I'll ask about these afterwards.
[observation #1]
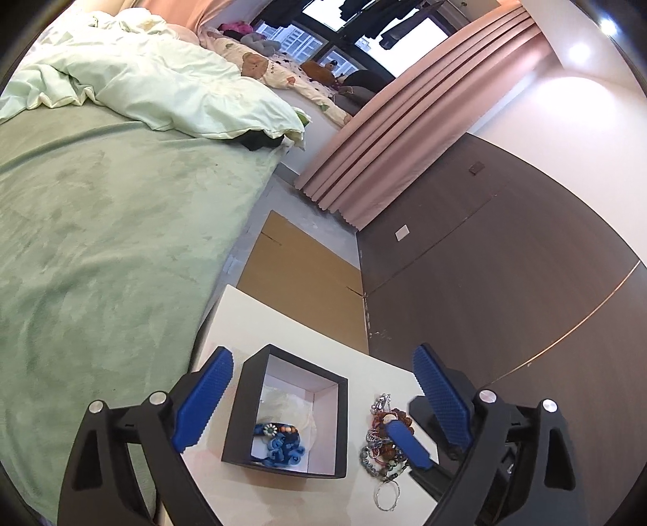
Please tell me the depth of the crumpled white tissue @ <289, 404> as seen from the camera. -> Around 26.0 cm.
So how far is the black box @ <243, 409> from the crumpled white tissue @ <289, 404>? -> Around 8.0 cm.
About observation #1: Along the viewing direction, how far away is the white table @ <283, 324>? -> Around 33.6 cm.
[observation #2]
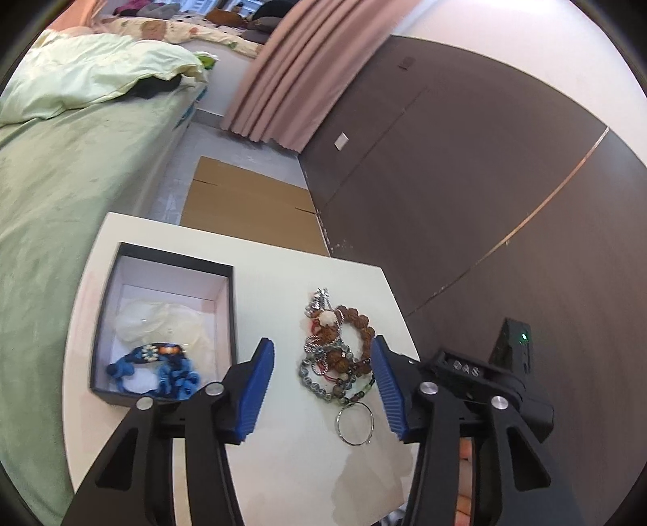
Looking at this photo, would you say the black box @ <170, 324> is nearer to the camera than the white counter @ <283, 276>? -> Yep.
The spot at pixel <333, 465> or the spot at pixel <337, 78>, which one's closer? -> The spot at pixel <333, 465>.
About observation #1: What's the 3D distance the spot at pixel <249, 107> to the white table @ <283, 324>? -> Around 59.2 cm.
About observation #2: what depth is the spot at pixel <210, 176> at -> Around 105.3 cm.
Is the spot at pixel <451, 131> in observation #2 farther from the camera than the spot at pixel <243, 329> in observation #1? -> Yep.
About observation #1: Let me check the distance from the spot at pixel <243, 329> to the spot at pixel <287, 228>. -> Around 113.0 cm.
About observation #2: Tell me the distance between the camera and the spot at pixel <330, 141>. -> Around 137.3 cm.
